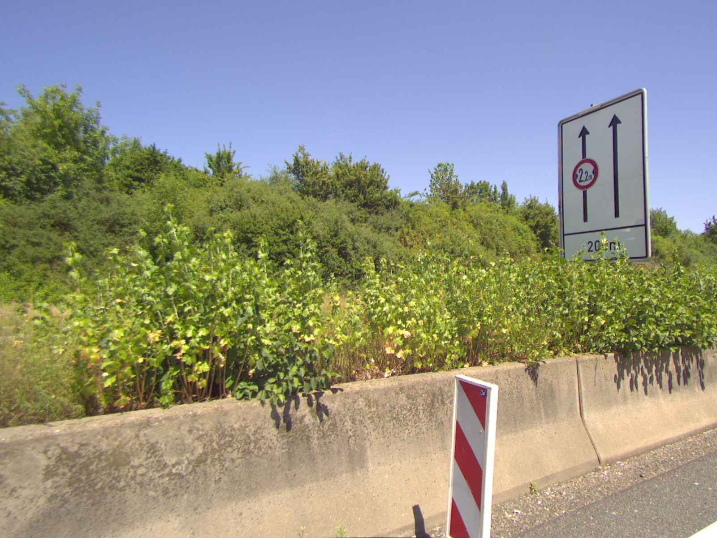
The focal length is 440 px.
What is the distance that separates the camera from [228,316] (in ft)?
7.97

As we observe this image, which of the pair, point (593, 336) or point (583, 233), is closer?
point (593, 336)

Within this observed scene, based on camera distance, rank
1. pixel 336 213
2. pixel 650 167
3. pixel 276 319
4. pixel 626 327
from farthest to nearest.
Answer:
pixel 336 213 > pixel 650 167 > pixel 626 327 > pixel 276 319

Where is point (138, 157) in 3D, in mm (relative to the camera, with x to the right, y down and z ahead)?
(-15278, -7432, 31672)

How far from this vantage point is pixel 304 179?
30.6 meters

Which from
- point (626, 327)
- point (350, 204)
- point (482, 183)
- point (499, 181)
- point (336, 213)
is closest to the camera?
point (626, 327)

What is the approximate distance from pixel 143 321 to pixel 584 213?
5.55 m

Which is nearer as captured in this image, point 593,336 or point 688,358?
point 593,336

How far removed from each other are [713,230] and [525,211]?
39536 mm

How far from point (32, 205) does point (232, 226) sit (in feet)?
30.2

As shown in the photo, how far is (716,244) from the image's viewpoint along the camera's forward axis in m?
59.1

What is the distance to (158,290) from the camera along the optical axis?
7.60 ft

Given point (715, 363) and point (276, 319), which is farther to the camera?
point (715, 363)

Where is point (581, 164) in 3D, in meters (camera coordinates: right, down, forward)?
(3.07, -1.38, 5.91)

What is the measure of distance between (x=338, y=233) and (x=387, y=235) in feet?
16.4

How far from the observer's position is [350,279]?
27125mm

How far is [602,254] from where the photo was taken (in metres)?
5.61

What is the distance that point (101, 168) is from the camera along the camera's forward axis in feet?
86.6

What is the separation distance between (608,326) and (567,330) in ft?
1.14

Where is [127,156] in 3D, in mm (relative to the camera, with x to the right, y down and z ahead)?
(-16064, -7544, 31778)

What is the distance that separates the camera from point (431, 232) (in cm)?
3272

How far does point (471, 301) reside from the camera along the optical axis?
322 centimetres

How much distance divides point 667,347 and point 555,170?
3.00 m
